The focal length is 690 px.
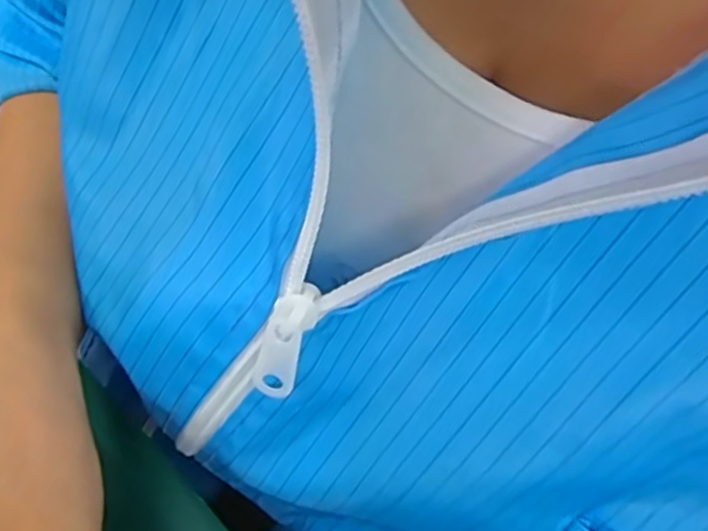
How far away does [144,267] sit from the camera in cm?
18.7

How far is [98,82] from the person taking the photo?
0.183m

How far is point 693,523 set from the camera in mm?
187

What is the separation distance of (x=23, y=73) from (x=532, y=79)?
19.9 cm

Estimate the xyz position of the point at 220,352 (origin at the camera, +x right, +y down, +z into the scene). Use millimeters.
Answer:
(-36, 23, 180)

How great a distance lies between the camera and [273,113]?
0.535 feet

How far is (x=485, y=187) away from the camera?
0.172 meters

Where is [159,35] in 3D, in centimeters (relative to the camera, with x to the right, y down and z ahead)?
(-5.1, -6.1, 17.6)

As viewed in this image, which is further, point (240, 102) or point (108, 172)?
point (108, 172)

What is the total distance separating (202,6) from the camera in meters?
0.171

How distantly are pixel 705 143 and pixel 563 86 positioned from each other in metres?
0.057

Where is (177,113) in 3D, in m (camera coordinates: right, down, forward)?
(-0.048, -0.041, 0.180)

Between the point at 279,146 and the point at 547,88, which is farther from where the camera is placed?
the point at 547,88

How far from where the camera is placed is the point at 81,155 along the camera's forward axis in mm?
196

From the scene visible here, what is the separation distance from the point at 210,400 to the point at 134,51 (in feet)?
0.322

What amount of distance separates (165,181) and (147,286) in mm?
30

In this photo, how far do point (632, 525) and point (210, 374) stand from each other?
11.4cm

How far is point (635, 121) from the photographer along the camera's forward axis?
0.485ft

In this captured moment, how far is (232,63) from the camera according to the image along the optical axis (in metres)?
0.169

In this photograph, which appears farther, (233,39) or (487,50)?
(487,50)
